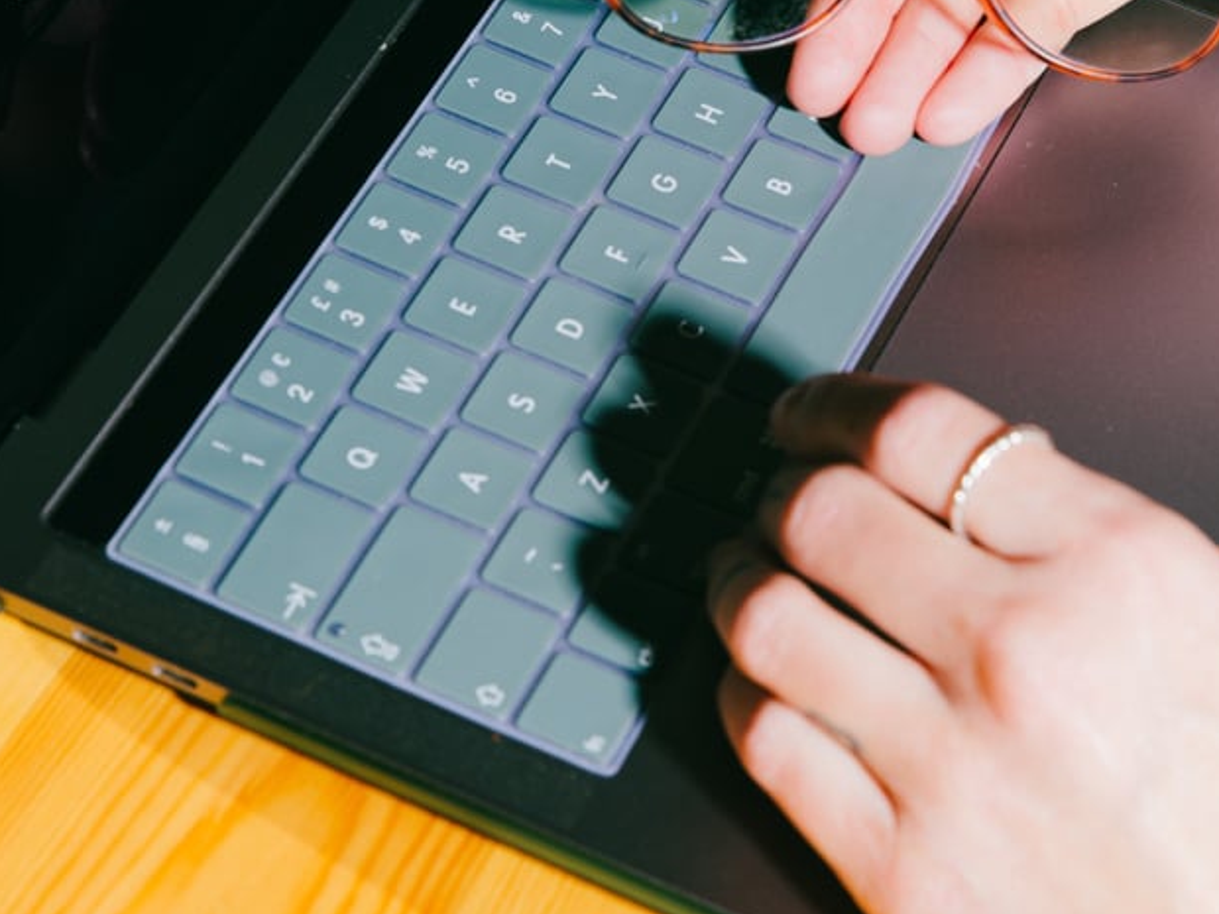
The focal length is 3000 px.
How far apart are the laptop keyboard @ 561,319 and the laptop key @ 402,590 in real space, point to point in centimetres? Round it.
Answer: 5
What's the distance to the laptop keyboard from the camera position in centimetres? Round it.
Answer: 51
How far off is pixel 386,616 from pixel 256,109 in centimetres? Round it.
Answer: 9
